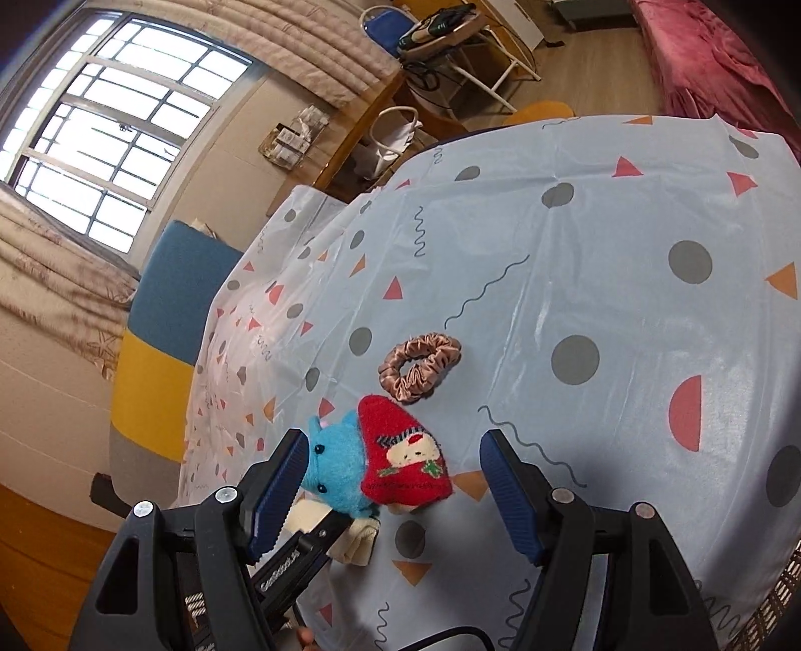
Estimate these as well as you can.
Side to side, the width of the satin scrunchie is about 2.6 inches.
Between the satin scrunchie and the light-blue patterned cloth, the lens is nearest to the light-blue patterned cloth.
